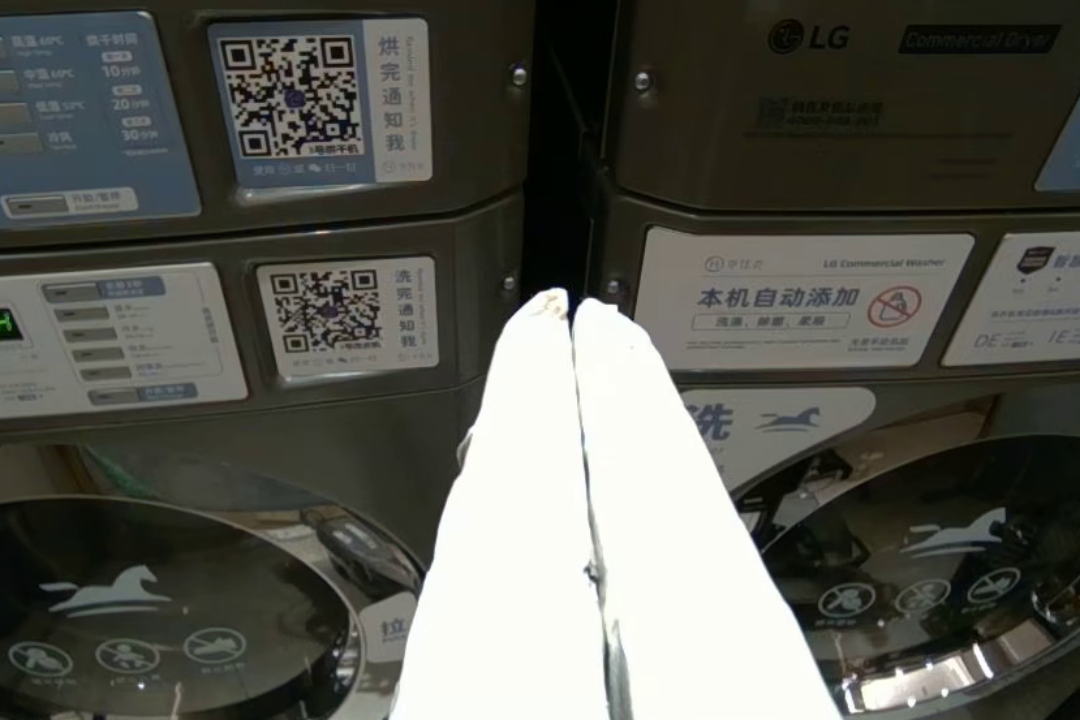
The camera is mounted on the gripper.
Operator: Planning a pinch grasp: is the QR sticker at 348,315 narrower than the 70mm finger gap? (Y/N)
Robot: N
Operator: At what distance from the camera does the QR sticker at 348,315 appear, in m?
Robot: about 0.517m
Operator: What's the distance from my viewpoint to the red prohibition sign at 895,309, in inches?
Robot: about 21.3in
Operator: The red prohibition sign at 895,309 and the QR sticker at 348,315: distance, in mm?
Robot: about 346mm
